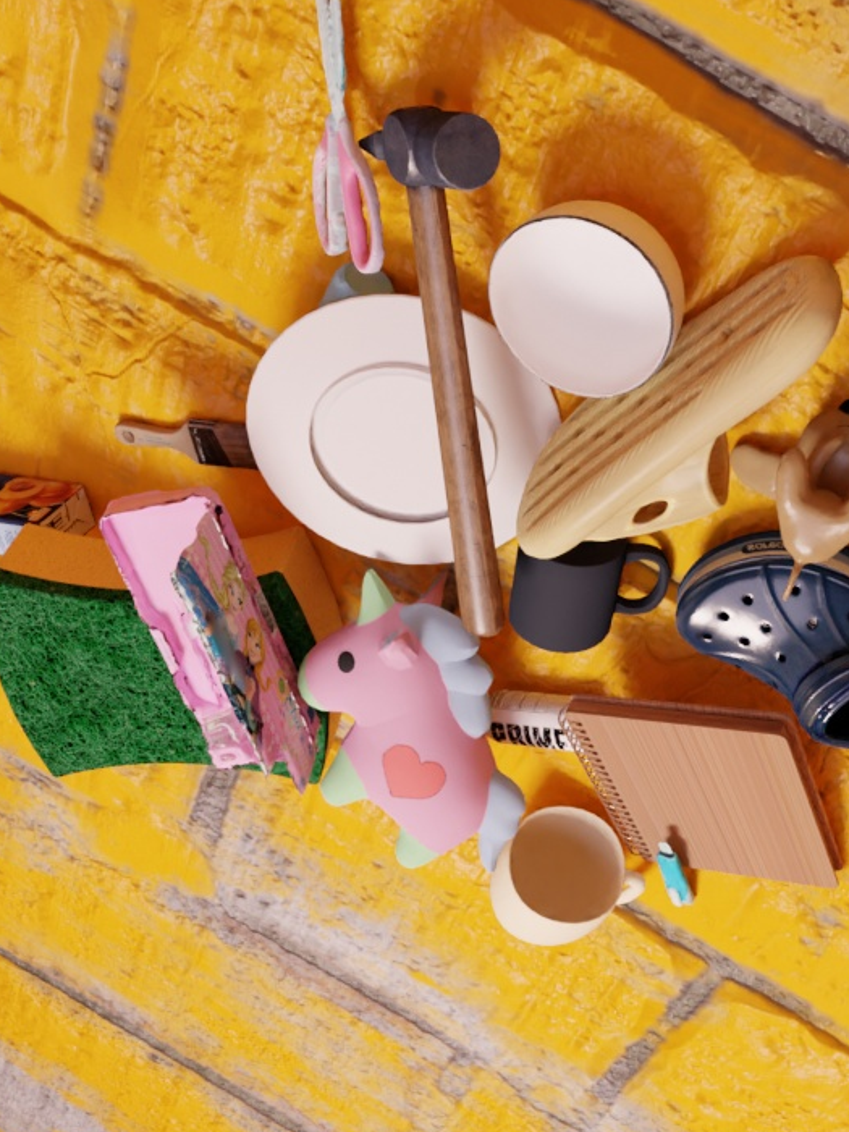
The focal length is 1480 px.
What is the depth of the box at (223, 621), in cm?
102.3
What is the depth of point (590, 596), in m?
0.960
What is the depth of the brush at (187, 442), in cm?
109.2
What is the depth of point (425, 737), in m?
1.009
